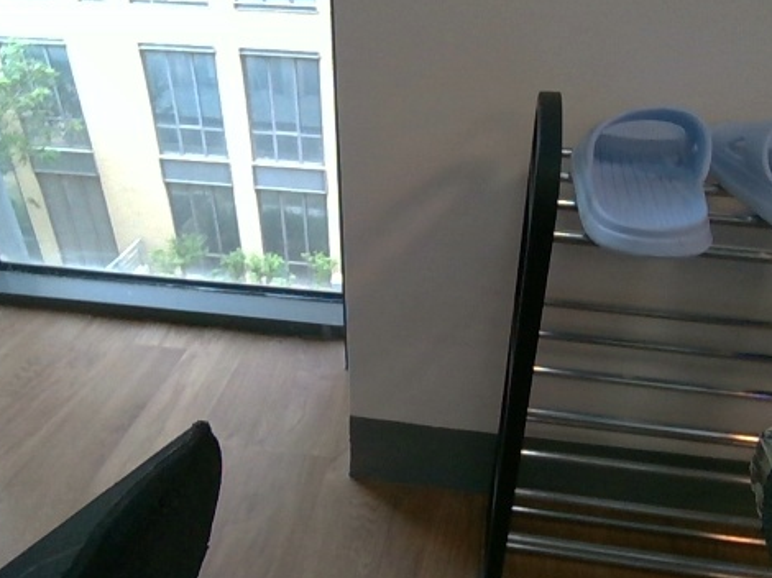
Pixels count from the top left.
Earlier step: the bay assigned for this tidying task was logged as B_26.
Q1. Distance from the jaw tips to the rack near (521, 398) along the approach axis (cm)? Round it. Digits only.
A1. 31

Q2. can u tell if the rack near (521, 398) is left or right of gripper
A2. right

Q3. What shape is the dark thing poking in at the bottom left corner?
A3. It is a wedge that tapers to a blunt, rounded tip.

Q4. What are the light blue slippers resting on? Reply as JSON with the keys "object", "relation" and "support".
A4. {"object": "light blue slippers", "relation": "on", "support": "metal rack"}

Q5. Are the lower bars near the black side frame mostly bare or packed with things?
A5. The lower bars near the black side frame are mostly bare.

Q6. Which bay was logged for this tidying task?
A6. Bay B_26

